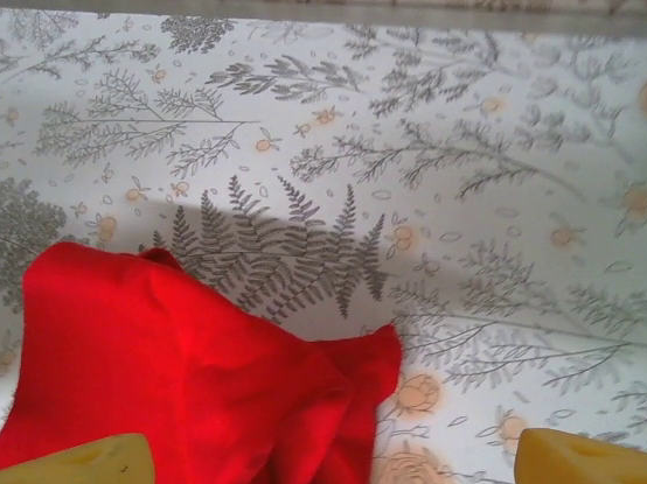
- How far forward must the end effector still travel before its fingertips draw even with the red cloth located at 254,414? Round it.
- 5 cm.
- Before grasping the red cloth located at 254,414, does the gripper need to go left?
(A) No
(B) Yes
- B
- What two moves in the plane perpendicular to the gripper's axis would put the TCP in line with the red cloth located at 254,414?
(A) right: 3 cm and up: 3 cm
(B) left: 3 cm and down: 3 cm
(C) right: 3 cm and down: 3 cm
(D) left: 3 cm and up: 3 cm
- B
